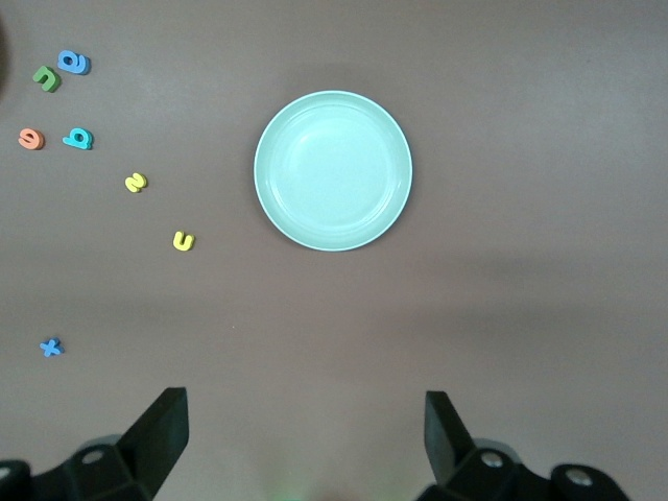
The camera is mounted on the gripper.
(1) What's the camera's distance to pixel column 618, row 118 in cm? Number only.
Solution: 51.0
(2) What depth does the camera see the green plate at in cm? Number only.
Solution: 52.7
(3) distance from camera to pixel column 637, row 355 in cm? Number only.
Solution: 57.3
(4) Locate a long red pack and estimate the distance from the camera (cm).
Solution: no long red pack in view
